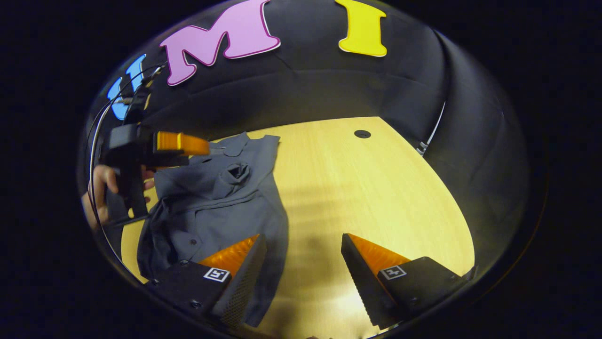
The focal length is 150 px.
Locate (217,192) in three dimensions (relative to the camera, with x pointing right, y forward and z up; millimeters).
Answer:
(-188, 296, -49)

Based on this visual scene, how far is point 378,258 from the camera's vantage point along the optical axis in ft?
0.279

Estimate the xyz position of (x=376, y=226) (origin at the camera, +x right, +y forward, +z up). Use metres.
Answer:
(0.130, 0.227, -0.106)

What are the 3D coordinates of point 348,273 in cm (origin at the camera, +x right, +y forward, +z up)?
(7.1, 17.5, -17.3)

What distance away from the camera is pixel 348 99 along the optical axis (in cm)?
45.8

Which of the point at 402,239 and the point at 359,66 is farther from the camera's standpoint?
the point at 359,66

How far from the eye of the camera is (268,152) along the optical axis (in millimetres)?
389

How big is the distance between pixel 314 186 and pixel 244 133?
0.374 metres

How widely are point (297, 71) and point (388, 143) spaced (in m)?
0.367

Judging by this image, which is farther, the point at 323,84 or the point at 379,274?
the point at 323,84

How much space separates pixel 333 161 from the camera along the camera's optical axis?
374 millimetres

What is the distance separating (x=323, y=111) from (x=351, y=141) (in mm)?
176

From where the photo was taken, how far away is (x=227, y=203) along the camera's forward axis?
29.2cm

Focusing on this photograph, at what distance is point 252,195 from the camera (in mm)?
301

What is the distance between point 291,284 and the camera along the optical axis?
172 mm

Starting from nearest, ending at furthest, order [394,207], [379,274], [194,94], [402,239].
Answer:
[379,274] → [402,239] → [394,207] → [194,94]

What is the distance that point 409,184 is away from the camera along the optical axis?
28.1cm

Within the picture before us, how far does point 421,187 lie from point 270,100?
50.9 cm

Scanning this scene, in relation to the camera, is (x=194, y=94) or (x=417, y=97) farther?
(x=417, y=97)

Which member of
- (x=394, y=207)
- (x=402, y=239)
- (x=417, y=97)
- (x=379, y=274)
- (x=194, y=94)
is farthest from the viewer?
(x=417, y=97)

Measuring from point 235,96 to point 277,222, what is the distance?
1.399ft

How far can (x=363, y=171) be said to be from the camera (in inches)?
13.16

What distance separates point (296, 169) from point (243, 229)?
19.9 centimetres
